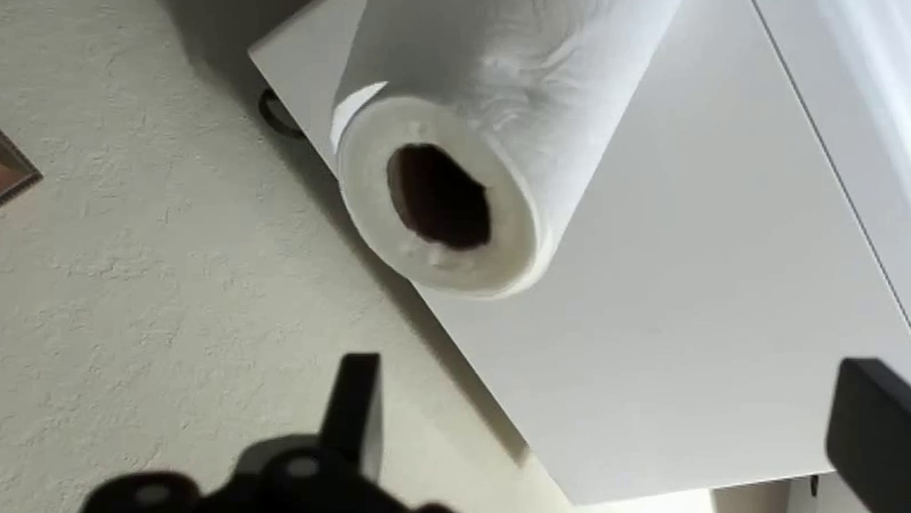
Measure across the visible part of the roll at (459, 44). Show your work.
True size ≈ 11.4 cm
Edge pixels: (364, 9), (627, 108)
Size in the image = √((627 − 364)² + (108 − 9)²) = 281 px
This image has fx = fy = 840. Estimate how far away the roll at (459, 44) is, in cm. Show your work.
Distance = focal length × true size ÷ size in the image = 840 × 11.4 ÷ 281 = 34.1 cm
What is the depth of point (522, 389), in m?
0.758
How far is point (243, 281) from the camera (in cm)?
68.9
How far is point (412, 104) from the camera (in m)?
0.297
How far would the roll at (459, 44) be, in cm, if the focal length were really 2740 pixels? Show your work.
Distance = focal length × true size ÷ size in the image = 2740 × 11.4 ÷ 281 = 111.2 cm
